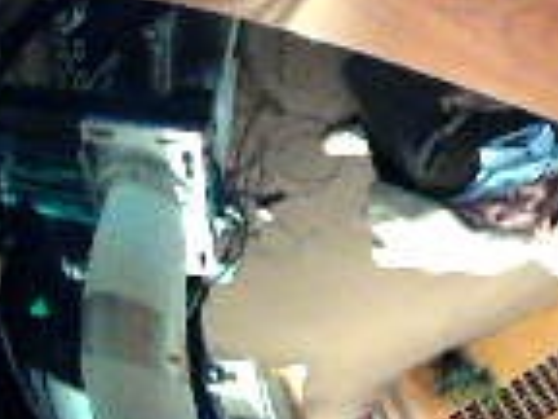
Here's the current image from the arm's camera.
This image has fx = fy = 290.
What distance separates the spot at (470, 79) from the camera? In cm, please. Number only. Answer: 17
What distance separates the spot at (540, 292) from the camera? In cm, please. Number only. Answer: 293
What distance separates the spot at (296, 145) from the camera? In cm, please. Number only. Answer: 110
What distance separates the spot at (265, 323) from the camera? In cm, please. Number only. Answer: 217
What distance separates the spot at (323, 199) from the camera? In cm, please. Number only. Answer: 132
